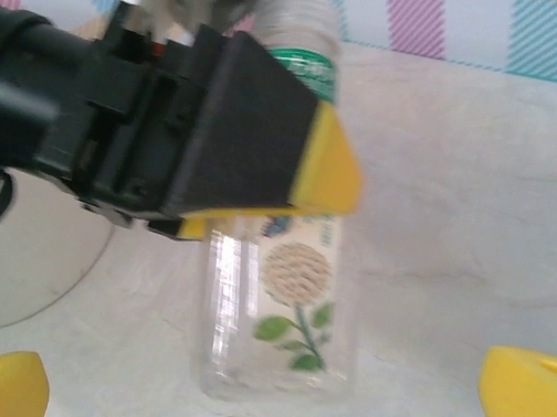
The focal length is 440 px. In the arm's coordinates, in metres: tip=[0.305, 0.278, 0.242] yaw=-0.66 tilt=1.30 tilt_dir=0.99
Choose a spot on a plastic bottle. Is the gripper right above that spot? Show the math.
Plastic bottle: pixel (275, 339)
Where the gripper would land: below the image
Error right in the image ≈ -0.006 m
Error up in the image ≈ 0.034 m
Image right, in the arm's axes = (cos(yaw), sin(yaw)) = (cos(-0.66), sin(-0.66)) = (0.790, -0.613)
Image up, in the arm's axes = (-sin(yaw), cos(yaw)) = (0.613, 0.790)
Move = error right · image right + error up · image up = -0.006 · (0.790, -0.613) + 0.034 · (0.613, 0.790) = (0.016, 0.031) m
New position = tip + move = (0.305, 0.278) + (0.016, 0.031) = (0.321, 0.309) m
Distance to move = √(0.016² + 0.031²) = 0.035 m
Lined up (within 0.02 m)? 0.035 ≥ 0.02, so no
